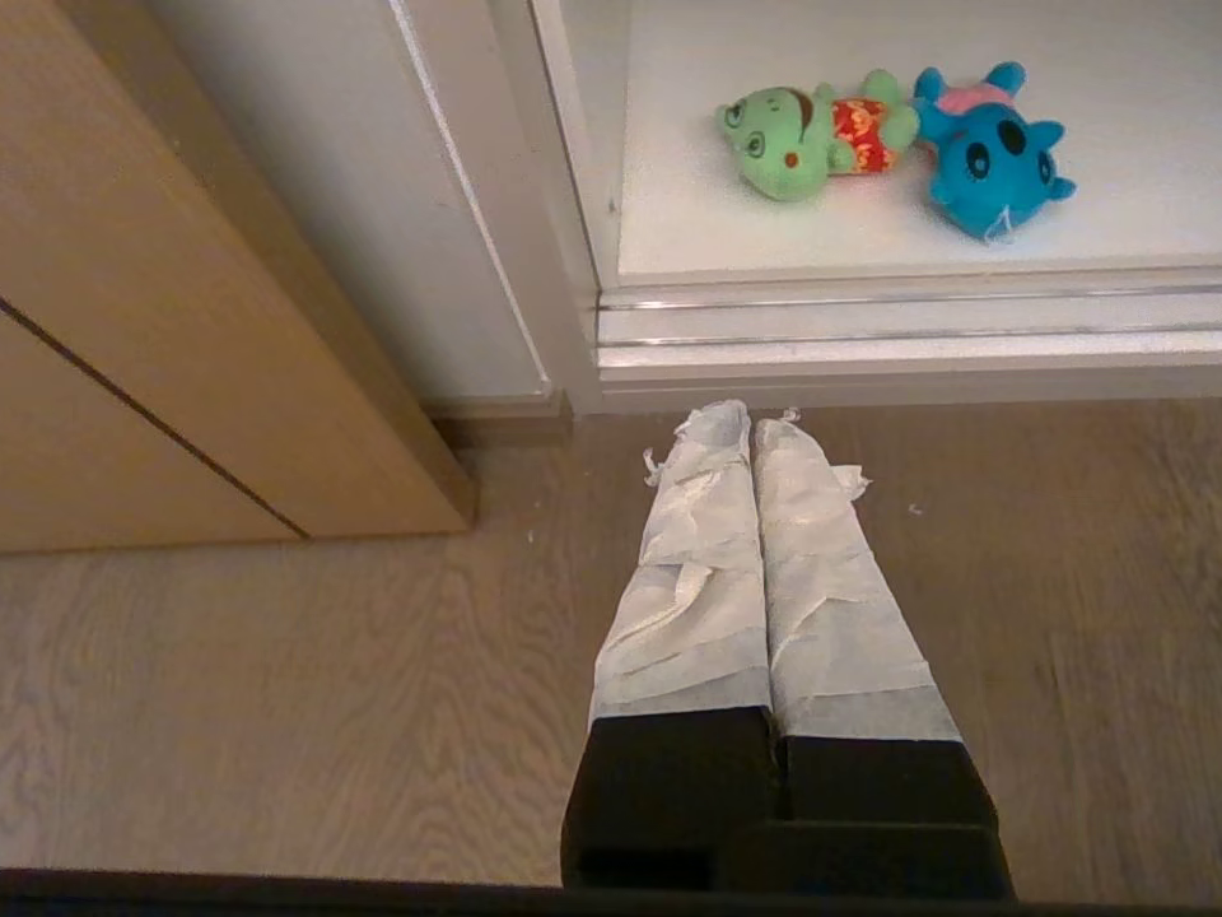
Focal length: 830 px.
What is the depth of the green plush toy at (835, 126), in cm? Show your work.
Physical size ≈ 17.5 cm
Edge pixels: (739, 158), (905, 103)
Size in the image = √((905 - 739)² + (158 - 103)²) = 175 px
Depth = focal length × physical size / size in the image = 830 × 17.5 / 175 = 83.0 cm
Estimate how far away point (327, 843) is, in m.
0.70
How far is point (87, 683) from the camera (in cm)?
77.7
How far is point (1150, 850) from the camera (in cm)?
64.4
